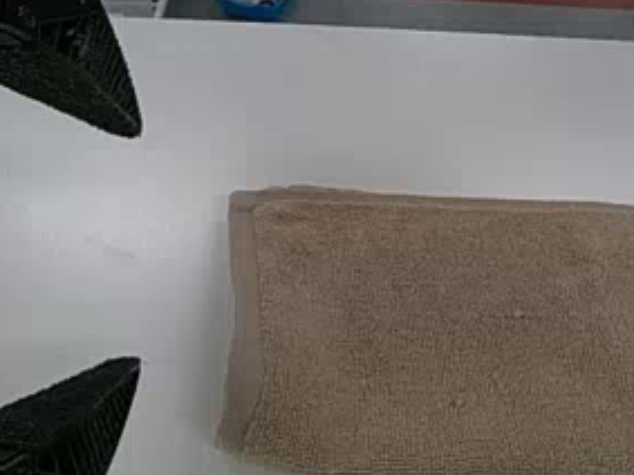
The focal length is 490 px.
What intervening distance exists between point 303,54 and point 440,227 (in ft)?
0.618

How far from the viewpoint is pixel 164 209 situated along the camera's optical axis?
29.7 cm

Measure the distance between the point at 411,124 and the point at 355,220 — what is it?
0.100m

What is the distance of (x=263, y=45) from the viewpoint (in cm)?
39.4

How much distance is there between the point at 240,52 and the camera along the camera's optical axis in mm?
388

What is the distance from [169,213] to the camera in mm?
296

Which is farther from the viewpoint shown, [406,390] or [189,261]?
[189,261]

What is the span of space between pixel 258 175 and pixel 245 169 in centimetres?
1.1

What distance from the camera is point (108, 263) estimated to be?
0.899ft

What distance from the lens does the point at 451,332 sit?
257 millimetres

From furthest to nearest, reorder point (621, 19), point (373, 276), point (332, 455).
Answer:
point (621, 19)
point (373, 276)
point (332, 455)

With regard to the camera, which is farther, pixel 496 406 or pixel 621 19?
pixel 621 19

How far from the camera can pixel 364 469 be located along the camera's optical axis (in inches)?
8.50

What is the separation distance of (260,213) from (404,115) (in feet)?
0.451

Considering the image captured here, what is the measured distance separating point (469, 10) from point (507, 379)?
2045 mm

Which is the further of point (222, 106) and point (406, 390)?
point (222, 106)

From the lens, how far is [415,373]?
0.244 m

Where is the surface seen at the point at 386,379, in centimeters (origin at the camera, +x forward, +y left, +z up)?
(24.1, -3.5, -7.1)

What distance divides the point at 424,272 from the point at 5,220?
24.8 cm

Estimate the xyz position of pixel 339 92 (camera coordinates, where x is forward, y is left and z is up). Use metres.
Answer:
(0.364, -0.017, 0.108)

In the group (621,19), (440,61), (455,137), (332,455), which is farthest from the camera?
(621,19)

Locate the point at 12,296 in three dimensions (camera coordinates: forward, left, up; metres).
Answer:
(0.260, 0.162, -0.032)

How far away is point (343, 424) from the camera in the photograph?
8.91 inches
